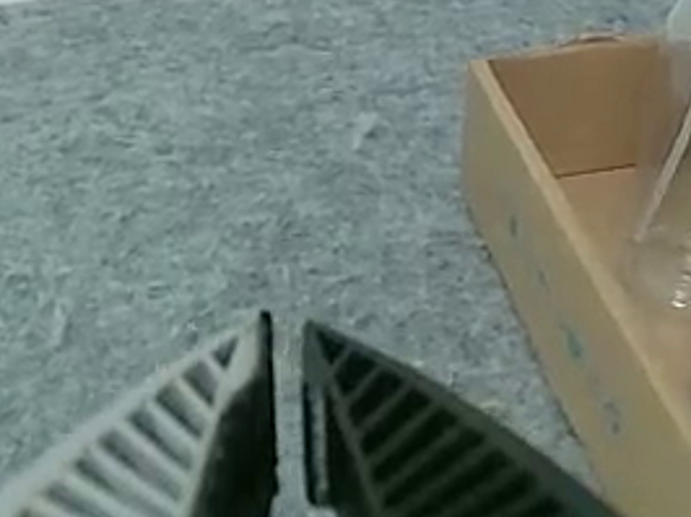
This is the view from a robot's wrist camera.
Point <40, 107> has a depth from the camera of 19.4 inches.
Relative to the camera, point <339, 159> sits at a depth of 18.7 inches.
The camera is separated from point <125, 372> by 15.8 inches.
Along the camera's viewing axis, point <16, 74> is 20.0 inches out.
